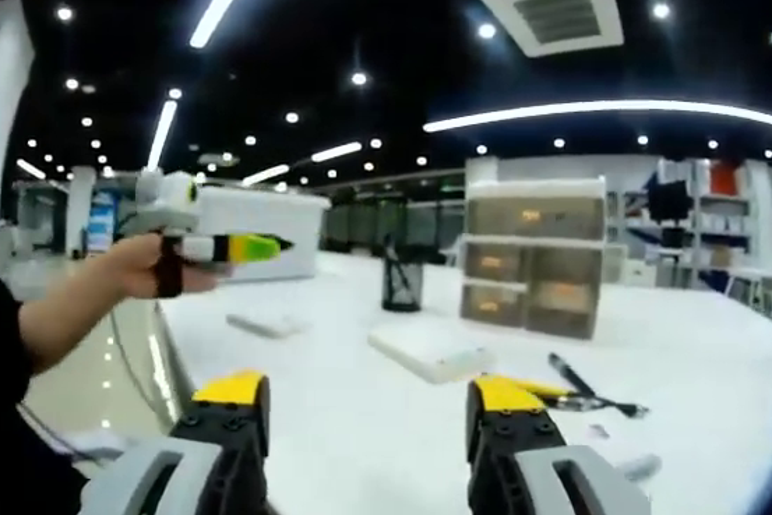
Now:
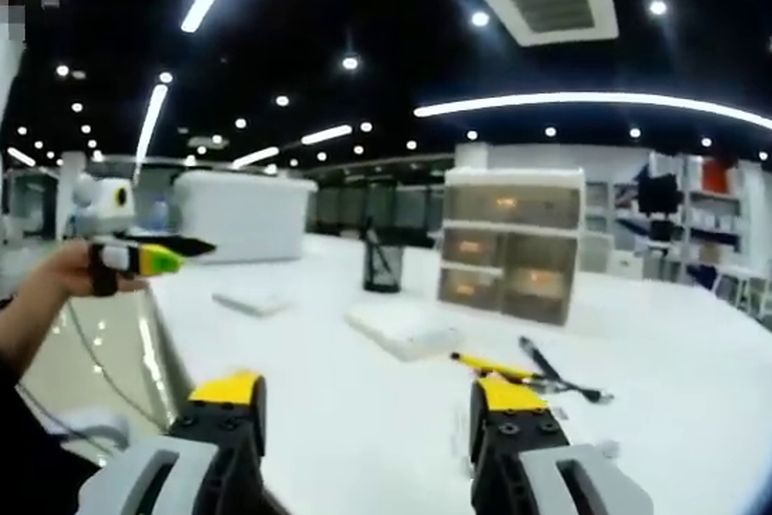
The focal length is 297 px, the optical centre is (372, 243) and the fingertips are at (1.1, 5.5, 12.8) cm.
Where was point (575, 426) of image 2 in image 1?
[616, 443]
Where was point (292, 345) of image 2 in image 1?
[312, 369]
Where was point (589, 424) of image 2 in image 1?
[628, 440]
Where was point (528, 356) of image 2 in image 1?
[560, 373]
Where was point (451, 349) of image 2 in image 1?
[481, 370]
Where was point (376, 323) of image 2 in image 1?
[398, 343]
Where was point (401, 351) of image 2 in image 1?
[429, 373]
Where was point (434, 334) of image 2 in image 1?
[464, 354]
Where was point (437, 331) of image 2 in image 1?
[465, 351]
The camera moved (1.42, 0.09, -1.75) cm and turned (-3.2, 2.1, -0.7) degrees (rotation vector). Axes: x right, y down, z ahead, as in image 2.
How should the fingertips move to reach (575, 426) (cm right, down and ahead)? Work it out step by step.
Match in image 1: (616, 443)
Lens distortion: too large to triangulate
Depth ≈ 14.2 cm
Right of the camera ≈ 14.3 cm
Down from the camera ≈ 13.0 cm
From the fingertips = (right, down, depth) - fingertips = (14.3, 13.0, 14.2) - (1.1, 5.5, 12.8) = (13.2, 7.5, 1.4) cm
Would the fingertips close on that exact spot? no
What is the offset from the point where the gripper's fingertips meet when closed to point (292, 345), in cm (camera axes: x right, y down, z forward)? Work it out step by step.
Match in image 1: (312, 369)
Lens distortion: small
Corrected for the turn = (312, 369) rotated by (3.2, -2.1, 0.7) degrees = (301, 350)
Disparity in x = 301 - 292 = 9 px, too small to triangulate
Depth ≈ 30.6 cm
Right of the camera ≈ -8.9 cm
Down from the camera ≈ 11.3 cm
From the fingertips = (right, down, depth) - fingertips = (-8.9, 11.3, 30.6) - (1.1, 5.5, 12.8) = (-10.0, 5.8, 17.8) cm
Would the fingertips close on that exact spot? no
